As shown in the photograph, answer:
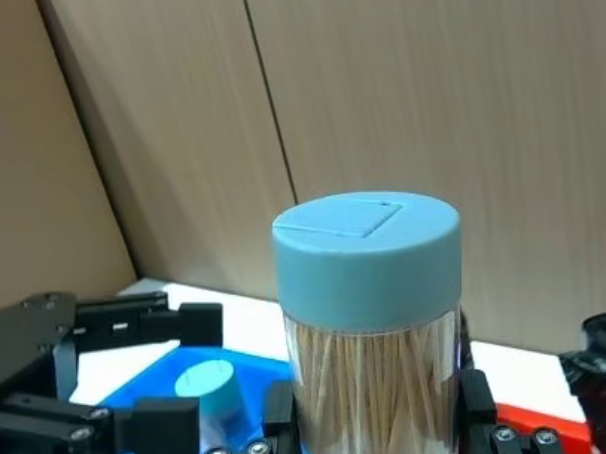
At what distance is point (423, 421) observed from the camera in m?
0.139

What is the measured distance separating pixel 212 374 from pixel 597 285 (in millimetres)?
335

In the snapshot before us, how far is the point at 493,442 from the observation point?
13.4 centimetres

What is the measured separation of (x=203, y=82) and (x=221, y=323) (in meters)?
0.507

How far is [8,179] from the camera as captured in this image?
83.1cm

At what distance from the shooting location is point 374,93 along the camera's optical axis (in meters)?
0.555

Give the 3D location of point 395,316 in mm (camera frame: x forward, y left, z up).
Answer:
(126, -20, -19)

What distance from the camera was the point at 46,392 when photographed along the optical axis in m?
0.201

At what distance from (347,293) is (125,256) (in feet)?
2.929

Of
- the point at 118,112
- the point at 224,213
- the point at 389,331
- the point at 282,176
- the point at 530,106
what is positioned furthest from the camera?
the point at 118,112

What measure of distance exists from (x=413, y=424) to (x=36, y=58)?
85.8 centimetres

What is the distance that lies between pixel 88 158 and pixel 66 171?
0.041m

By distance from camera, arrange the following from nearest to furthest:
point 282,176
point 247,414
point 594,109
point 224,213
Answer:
point 594,109 < point 247,414 < point 282,176 < point 224,213

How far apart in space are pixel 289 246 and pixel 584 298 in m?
0.446

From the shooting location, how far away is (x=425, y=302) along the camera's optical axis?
5.04 inches

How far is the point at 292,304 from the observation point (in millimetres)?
138

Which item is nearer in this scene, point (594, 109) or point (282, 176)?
point (594, 109)

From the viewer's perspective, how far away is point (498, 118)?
1.582ft

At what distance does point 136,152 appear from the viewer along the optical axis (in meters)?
0.857

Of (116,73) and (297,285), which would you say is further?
(116,73)

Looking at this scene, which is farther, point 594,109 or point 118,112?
point 118,112

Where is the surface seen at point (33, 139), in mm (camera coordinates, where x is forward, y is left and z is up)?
(851, 372, 123)

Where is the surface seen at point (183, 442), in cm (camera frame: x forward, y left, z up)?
(17.0, 3.3, -6.1)
